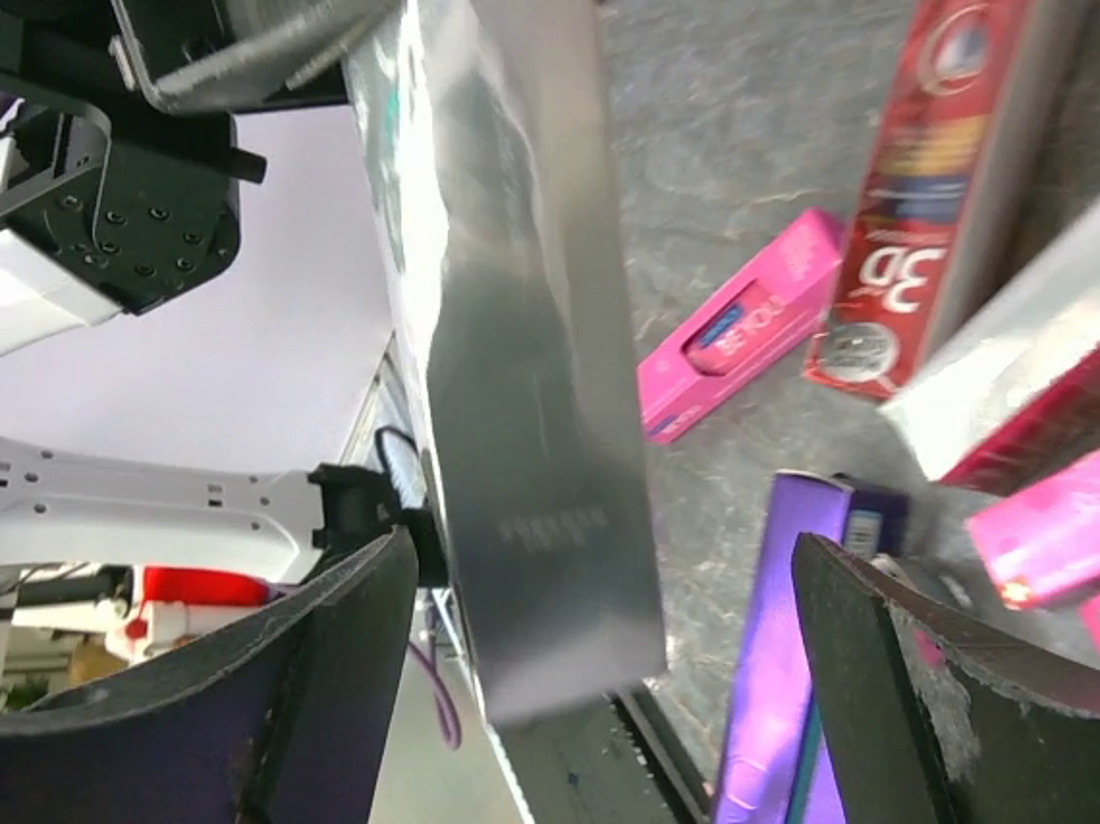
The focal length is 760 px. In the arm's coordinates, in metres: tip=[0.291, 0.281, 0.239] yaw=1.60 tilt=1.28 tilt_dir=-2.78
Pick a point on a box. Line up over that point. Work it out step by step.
Box: pixel (765, 309)
Where the gripper would land: (604, 552)
Gap right in the image ≈ -0.103 m, after correcting for the viewing angle (in raw pixels, the point is right of the landing spot)
Gap up in the image ≈ 0.152 m
Image right, in the arm's axes = (cos(yaw), sin(yaw)) = (cos(1.60), sin(1.60)) = (-0.029, 1.000)
Image up, in the arm's axes = (-sin(yaw), cos(yaw)) = (-1.000, -0.029)
Move = gap right × image right + gap up × image up = -0.103 × (-0.029, 1.000) + 0.152 × (-1.000, -0.029) = (-0.149, -0.107) m
New position = tip + move = (0.291, 0.281) + (-0.149, -0.107) = (0.142, 0.174) m
Distance to move = √((-0.149)² + (-0.107)²) = 0.183 m
Lined up to begin with (within 0.02 m)? 0.183 ≥ 0.02, so no
